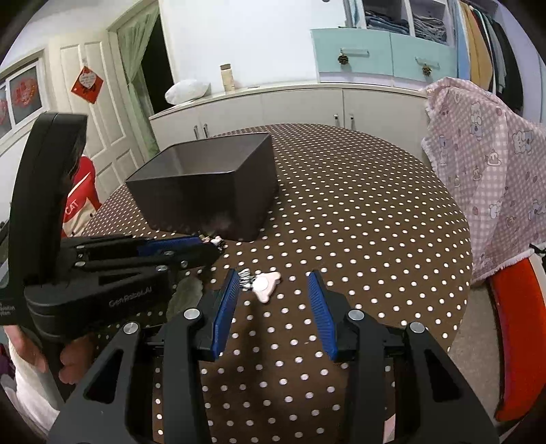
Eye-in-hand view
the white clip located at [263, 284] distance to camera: 0.142 m.
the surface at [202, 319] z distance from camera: 0.074 m.
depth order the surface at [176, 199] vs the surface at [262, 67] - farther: The surface at [262, 67].
